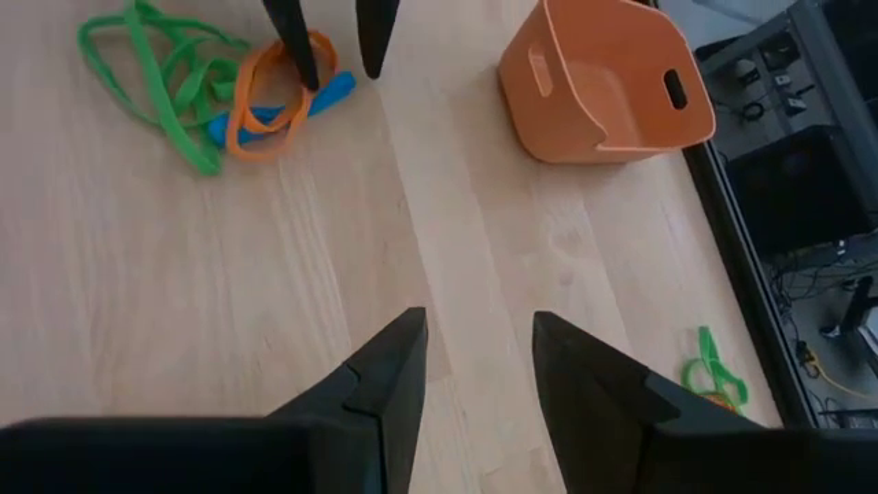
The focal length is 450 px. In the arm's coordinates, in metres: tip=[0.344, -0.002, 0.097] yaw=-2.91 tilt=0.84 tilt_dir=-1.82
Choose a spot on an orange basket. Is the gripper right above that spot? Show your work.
Orange basket: pixel (604, 74)
Spot straight below the gripper: (354, 365)
Offset right in the image ≈ 0.194 m
Offset up in the image ≈ 0.242 m
Image right, in the arm's axes = (cos(yaw), sin(yaw)) = (cos(-2.91), sin(-2.91)) = (-0.973, -0.230)
Image up, in the arm's axes = (-sin(yaw), cos(yaw)) = (0.230, -0.973)
Move = offset right × image right + offset up × image up = 0.194 × (-0.973, -0.230) + 0.242 × (0.230, -0.973) = (-0.133, -0.280) m
Target = tip + move = (0.344, -0.002) + (-0.133, -0.280) = (0.211, -0.282) m
Distance to move = √((-0.133)² + (-0.280)²) = 0.310 m
Lined up (within 0.02 m)? 0.310 ≥ 0.02, so no
